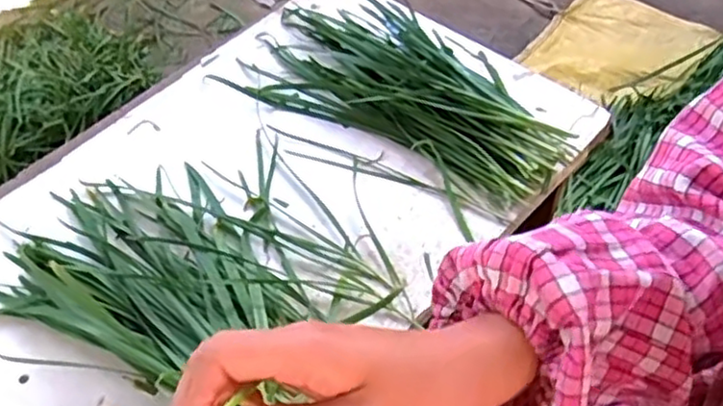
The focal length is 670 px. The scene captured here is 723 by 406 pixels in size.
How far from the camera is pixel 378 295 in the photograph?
21.23 inches

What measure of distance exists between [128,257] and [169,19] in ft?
2.48

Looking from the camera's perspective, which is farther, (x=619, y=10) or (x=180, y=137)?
(x=619, y=10)

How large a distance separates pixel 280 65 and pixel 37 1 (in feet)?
2.57

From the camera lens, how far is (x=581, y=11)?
44.01 inches

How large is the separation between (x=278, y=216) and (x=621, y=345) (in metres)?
0.38

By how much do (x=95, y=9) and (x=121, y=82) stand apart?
30.9 cm

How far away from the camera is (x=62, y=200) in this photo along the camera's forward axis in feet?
2.03

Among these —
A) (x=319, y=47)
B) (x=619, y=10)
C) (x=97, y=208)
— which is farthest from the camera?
(x=619, y=10)

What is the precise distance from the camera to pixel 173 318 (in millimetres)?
521

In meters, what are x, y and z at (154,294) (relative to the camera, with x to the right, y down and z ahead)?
(-0.168, 0.075, 0.541)

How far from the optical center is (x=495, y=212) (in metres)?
0.58

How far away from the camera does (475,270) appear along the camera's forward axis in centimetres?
26.1

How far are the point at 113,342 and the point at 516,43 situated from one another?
32.59 inches

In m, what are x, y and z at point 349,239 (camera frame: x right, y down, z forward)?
(-0.010, 0.031, 0.574)

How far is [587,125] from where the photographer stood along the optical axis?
62.7cm

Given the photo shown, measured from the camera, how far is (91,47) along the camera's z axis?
3.767ft

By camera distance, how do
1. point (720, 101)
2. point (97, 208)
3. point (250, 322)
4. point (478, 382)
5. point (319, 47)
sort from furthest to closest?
point (319, 47), point (97, 208), point (250, 322), point (720, 101), point (478, 382)

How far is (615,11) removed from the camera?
3.645 ft

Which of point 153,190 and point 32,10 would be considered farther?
point 32,10

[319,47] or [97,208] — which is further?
[319,47]

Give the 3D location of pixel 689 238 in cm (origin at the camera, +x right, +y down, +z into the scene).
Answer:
(13.1, 1.4, 26.4)

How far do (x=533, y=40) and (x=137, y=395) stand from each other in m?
0.84
